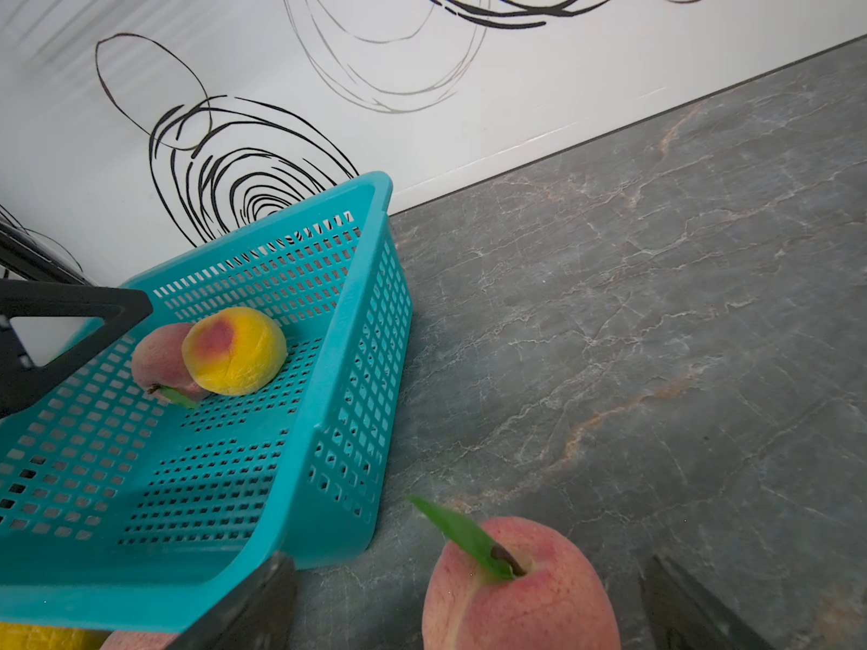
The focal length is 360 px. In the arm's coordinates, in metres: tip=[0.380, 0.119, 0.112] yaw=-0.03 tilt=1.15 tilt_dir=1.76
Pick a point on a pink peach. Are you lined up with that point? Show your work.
Pink peach: pixel (522, 597)
Going straight down, the gripper lands at: (537, 556)
Offset right in the image ≈ -0.002 m
Offset up in the image ≈ -0.012 m
Image right, in the arm's axes = (cos(yaw), sin(yaw)) = (cos(-0.03), sin(-0.03)) = (1.000, -0.030)
Image up, in the arm's axes = (-sin(yaw), cos(yaw)) = (0.030, 1.000)
Move = offset right × image right + offset up × image up = -0.002 × (1.000, -0.030) + (-0.012) × (0.030, 1.000) = (-0.002, -0.012) m
New position = tip + move = (0.380, 0.119) + (-0.002, -0.012) = (0.378, 0.107) m
Distance to move = √((-0.002)² + (-0.012)²) = 0.012 m
Lined up (within 0.02 m)? 0.012 < 0.02, so yes
